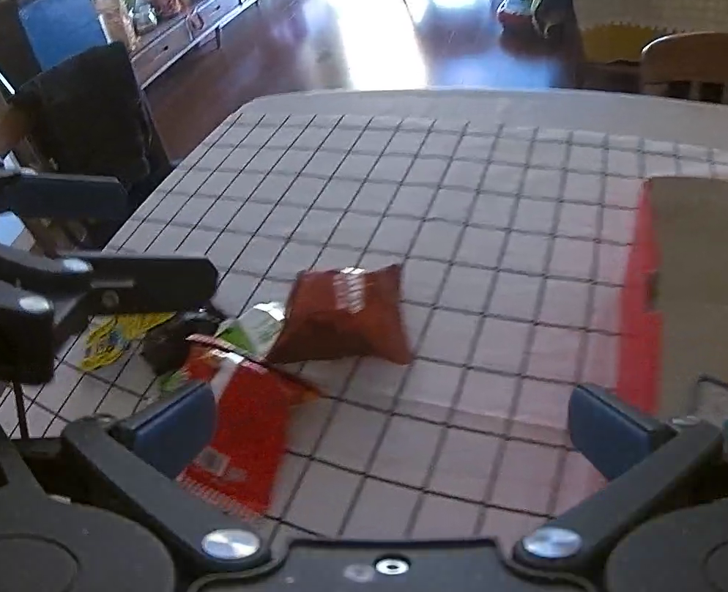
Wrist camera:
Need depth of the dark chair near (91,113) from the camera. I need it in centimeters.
105.6 cm.
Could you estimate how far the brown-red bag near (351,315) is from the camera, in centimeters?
35.4 cm.
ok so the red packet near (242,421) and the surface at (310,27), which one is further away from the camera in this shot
The surface at (310,27).
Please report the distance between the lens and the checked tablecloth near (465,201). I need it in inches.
19.0 in.
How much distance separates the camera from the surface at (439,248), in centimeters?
45.0 cm.
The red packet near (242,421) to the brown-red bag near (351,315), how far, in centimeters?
9.9 cm.
